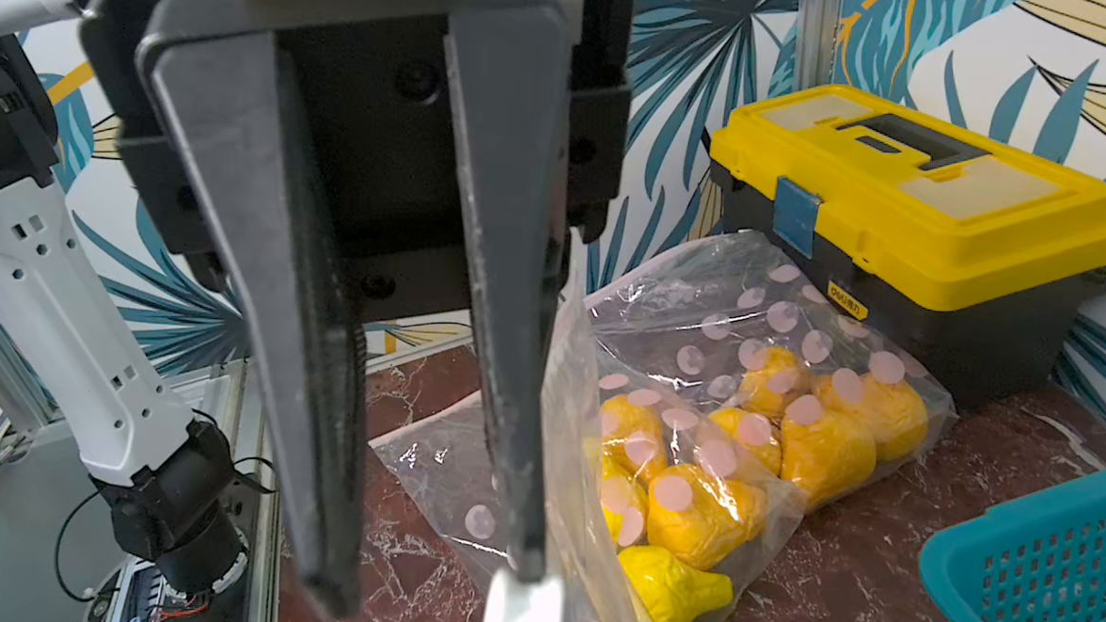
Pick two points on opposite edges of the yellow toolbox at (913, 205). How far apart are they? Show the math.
Actual size ≈ 34.3 cm
Edges: (773, 100), (1071, 323)
Size in the image = sqrt((1071 - 773)^2 + (323 - 100)^2) = 372 px
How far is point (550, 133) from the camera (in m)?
0.094
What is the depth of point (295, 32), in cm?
10.3
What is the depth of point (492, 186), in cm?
9.0
